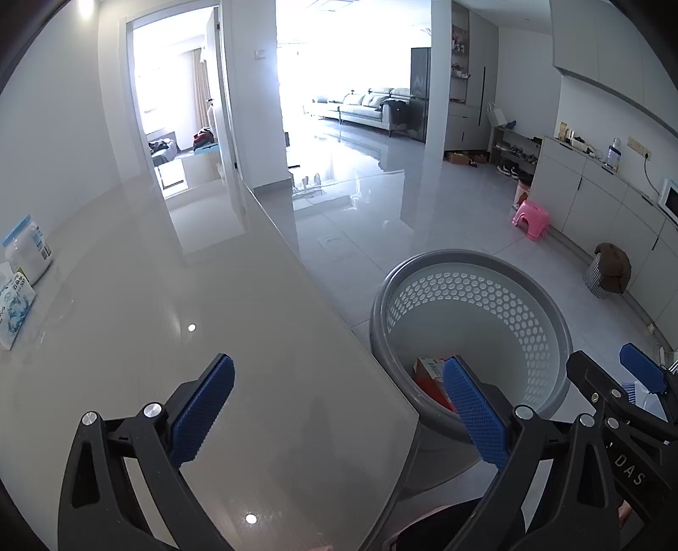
Let me know whether point [374, 246] is farther from the camera than 40 inches. Return a boolean.
Answer:
True
Depth difference? point [442, 460] vs. the table at pixel [254, 339]. [inches]
Answer:
5.0
In this picture, how far from the camera is point [199, 240] in inches?
Answer:
13.9
What is the depth value of point [134, 330] in inches?
Answer:
9.0
Determine whether point [486, 127] is positioned at a distance of less than 220 inches from the camera. Return a boolean.
Answer:
True
What's the depth of point [375, 91] in this frame in inches?
Answer:
170.9
What's the distance between point [382, 171] and point [374, 246] in inches?
Answer:
56.0
